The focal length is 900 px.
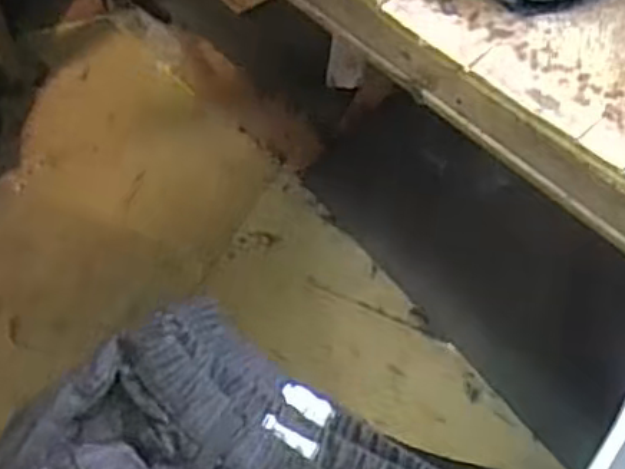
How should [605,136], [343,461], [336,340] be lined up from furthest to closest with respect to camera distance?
[336,340] > [343,461] > [605,136]

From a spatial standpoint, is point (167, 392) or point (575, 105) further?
point (167, 392)

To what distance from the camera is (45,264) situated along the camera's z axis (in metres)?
1.49

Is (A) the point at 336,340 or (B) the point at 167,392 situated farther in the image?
(A) the point at 336,340

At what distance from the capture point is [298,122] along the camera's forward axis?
5.260 feet

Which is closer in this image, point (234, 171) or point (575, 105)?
point (575, 105)

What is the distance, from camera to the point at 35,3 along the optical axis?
1.74 meters

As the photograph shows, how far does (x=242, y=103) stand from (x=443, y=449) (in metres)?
0.70

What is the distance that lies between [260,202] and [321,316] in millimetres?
232

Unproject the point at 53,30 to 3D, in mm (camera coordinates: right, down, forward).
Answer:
(-472, -375, 1702)

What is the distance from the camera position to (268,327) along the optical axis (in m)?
1.41

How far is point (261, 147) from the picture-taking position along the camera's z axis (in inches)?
62.56

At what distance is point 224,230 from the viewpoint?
1.49 metres

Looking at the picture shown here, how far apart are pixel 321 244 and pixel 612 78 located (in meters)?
0.87

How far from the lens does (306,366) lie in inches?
54.45

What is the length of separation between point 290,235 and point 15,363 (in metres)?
0.46

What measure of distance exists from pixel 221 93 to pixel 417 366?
0.61 meters

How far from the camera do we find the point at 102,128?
5.257 ft

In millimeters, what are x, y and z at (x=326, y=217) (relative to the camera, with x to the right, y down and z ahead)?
(24, -29, 1504)

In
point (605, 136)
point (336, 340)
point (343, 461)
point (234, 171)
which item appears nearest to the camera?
point (605, 136)

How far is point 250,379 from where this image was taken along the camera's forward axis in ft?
2.35

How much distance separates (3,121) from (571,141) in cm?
124.5

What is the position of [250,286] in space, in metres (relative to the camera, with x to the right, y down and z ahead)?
(-0.096, 0.081, 1.442)
